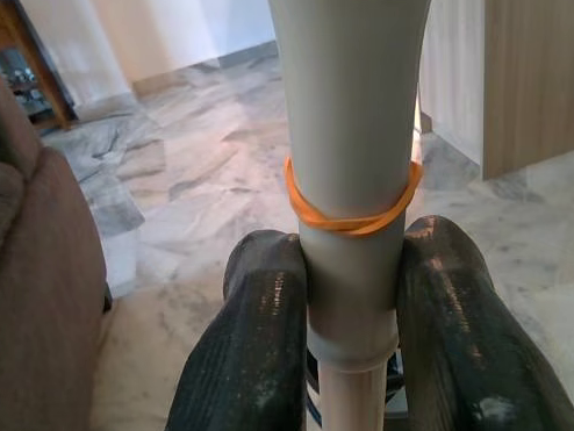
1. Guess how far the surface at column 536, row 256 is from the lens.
1.090 m
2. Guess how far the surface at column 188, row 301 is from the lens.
1.261 m
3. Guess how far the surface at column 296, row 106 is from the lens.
0.071 m
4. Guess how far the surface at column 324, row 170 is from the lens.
0.074 m
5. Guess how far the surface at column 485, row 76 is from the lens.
1.205 m
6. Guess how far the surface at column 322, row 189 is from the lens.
0.077 m
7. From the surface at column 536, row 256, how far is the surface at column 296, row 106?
1.183 m
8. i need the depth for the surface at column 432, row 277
0.078 m
